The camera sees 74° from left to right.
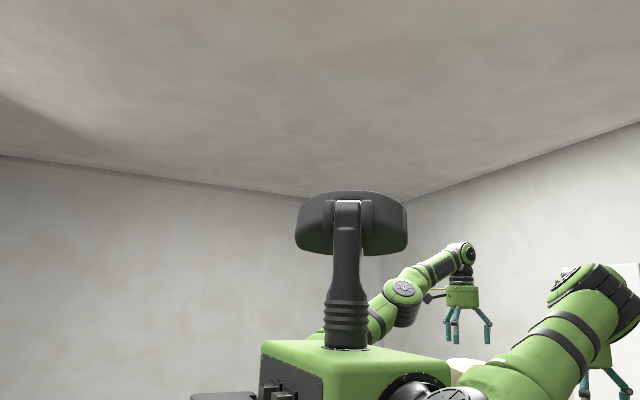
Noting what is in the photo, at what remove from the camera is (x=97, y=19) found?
194.7cm

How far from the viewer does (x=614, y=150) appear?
2.877 metres

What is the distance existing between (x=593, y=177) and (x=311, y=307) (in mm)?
3080

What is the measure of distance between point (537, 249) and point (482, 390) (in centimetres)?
330.7

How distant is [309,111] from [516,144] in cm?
162.8

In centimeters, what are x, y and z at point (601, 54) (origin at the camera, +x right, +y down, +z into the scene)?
(137.2, -70.9, 206.4)

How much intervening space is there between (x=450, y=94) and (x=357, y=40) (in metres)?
0.774

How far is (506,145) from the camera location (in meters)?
3.248

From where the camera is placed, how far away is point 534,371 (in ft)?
1.370

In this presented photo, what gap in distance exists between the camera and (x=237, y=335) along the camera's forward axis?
175.28 inches

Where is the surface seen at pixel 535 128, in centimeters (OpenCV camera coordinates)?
(149.0, -49.4, 292.6)

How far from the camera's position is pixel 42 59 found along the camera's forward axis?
2.299m

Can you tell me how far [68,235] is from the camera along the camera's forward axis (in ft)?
13.172

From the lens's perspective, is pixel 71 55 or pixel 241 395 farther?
pixel 71 55

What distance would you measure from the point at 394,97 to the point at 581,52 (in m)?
0.970

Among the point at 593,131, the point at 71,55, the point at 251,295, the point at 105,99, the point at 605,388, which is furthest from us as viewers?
the point at 251,295

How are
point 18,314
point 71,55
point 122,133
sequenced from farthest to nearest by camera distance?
point 18,314 > point 122,133 > point 71,55

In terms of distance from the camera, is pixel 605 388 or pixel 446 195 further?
pixel 446 195

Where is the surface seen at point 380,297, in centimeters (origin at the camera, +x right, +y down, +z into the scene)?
(13.4, 21.5, 93.5)

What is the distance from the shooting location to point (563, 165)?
3.215m

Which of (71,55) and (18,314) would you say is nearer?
(71,55)

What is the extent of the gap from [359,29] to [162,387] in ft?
12.322

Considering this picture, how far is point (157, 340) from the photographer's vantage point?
4.139 metres
